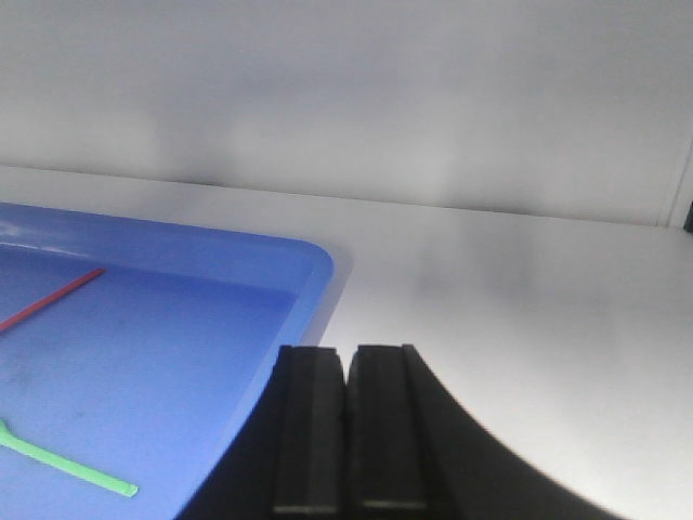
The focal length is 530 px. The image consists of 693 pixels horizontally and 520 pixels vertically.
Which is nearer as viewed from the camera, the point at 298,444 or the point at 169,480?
the point at 298,444

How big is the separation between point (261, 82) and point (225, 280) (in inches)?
7.52

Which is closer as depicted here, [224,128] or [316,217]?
[316,217]

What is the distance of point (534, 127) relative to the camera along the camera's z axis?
44.1 centimetres

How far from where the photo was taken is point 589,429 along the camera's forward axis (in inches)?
10.96

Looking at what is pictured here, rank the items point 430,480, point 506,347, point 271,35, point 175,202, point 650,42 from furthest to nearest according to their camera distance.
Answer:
point 175,202
point 271,35
point 650,42
point 506,347
point 430,480

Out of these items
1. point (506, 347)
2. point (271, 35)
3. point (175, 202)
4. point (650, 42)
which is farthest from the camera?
point (175, 202)

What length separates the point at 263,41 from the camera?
460 mm

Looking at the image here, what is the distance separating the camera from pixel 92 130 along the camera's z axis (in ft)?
1.821

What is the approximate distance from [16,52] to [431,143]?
16.17 inches

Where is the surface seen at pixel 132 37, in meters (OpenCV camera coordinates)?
(-0.193, -0.185, 0.487)

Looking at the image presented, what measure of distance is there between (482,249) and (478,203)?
0.249 ft

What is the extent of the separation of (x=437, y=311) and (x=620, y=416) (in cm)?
12.2

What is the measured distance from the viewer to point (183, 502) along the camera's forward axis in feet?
0.820

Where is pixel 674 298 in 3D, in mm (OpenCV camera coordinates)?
(222, 38, 367)

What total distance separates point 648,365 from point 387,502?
30.2 centimetres

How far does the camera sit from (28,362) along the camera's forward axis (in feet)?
1.077

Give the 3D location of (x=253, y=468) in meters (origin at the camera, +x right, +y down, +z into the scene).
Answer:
(-0.013, 0.031, 0.074)

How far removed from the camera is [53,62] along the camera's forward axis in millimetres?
521

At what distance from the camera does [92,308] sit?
37.1cm

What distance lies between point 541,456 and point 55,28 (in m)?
0.530

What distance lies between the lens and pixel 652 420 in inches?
11.08

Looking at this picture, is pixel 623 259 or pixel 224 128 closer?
pixel 623 259
